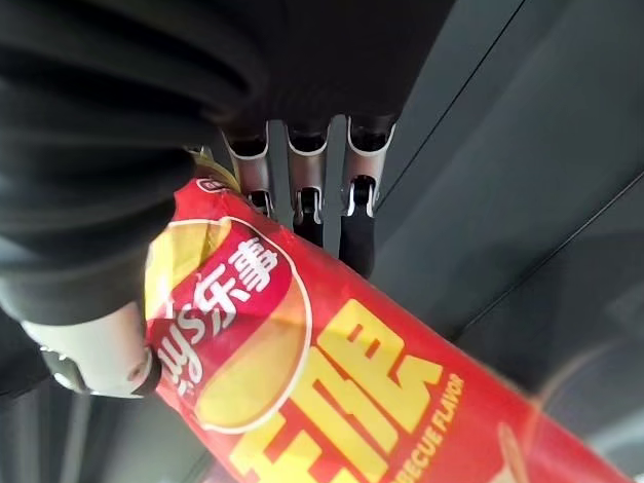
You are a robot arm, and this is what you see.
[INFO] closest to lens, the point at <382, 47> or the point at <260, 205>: point at <382, 47>
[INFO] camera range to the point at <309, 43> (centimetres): 6.3
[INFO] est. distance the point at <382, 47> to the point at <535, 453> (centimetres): 9.8
